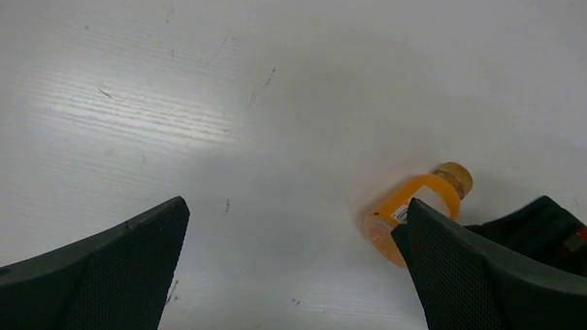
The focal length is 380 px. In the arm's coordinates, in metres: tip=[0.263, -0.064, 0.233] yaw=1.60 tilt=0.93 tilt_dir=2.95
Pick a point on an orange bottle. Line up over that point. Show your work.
Orange bottle: pixel (427, 187)
Where the gripper would land: (238, 181)
Error right in the image ≈ 0.171 m
Error up in the image ≈ -0.004 m
Image right, in the arm's axes = (cos(yaw), sin(yaw)) = (cos(1.60), sin(1.60)) = (-0.029, 1.000)
Image up, in the arm's axes = (-sin(yaw), cos(yaw)) = (-1.000, -0.029)
Move = error right * image right + error up * image up = 0.171 * (-0.029, 1.000) + (-0.004) * (-1.000, -0.029) = (-0.001, 0.171) m
Target = tip + move = (0.263, -0.064) + (-0.001, 0.171) = (0.262, 0.107) m
Distance to move = sqrt((-0.001)^2 + 0.171^2) = 0.171 m
Lined up already (within 0.02 m)? 0.171 >= 0.02, so no
